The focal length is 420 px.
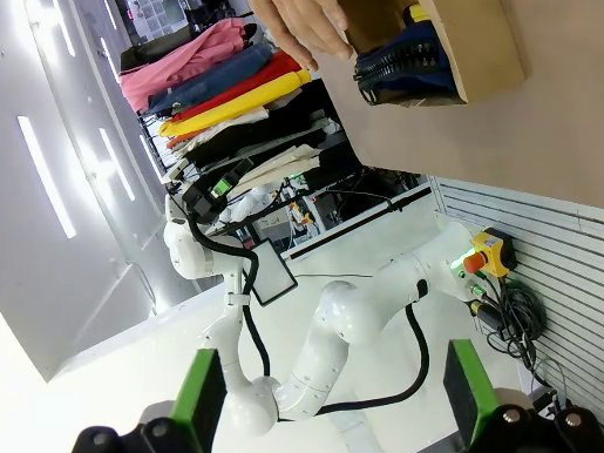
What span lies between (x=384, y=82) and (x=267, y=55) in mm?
1600

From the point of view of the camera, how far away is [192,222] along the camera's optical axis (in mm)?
899

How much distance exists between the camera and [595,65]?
28.1 centimetres

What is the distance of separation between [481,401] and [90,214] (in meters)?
4.196

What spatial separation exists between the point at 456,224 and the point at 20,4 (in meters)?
5.018

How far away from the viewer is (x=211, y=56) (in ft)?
6.532

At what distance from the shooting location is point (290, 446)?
216.8cm

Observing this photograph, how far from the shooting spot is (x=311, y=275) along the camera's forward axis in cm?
125.7

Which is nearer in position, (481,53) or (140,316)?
(481,53)

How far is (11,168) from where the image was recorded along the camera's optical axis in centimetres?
253.1

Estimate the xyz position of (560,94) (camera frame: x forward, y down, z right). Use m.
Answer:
(0.342, -0.129, 0.247)

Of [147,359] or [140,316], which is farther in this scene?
[140,316]

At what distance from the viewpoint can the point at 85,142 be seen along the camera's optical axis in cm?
436.0

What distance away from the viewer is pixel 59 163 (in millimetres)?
3432

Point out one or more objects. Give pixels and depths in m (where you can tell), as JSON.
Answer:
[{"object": "navy zippered pouch", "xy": [406, 65], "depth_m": 0.397}, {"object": "utility knife", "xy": [420, 14]}]

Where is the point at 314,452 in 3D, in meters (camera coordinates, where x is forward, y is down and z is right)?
(2.194, 1.294, 0.059)

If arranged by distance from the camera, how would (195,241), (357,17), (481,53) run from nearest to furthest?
(481,53), (357,17), (195,241)

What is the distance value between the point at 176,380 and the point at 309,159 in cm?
130.1
